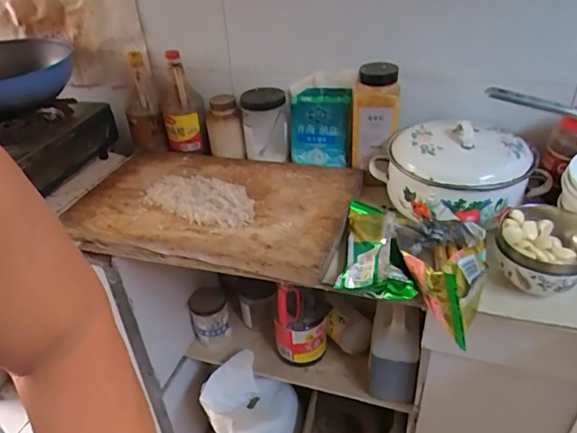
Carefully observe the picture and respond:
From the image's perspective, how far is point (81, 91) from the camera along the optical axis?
1.143m

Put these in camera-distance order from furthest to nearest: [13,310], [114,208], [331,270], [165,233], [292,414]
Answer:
[292,414] > [114,208] > [165,233] > [331,270] > [13,310]

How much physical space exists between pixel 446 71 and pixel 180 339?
0.813m

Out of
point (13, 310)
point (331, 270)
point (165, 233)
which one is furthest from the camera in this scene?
point (165, 233)

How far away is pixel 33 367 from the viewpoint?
285 millimetres

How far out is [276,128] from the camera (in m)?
0.969

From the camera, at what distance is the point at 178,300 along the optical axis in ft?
3.495

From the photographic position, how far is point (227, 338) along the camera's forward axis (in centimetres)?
112.1

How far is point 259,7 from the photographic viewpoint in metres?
0.833

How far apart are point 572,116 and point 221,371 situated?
81.9cm

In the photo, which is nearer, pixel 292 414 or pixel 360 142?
pixel 360 142

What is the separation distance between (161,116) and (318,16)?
17.30 inches

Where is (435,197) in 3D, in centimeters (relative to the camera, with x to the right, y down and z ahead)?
(21.7, -2.8, 68.9)

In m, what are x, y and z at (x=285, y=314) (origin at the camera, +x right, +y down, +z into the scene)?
(-0.007, 0.206, 0.966)

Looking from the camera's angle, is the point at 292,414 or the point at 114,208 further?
the point at 292,414

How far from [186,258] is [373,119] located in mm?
392

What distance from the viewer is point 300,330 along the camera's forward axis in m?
0.961

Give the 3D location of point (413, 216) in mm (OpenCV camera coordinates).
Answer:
(194, 0, 723)

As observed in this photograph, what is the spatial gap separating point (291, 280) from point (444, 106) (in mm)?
541

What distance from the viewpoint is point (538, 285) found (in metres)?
0.577

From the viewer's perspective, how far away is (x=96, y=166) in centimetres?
105.8

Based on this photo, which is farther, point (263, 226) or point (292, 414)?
point (292, 414)

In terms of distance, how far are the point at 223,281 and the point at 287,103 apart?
51.9cm
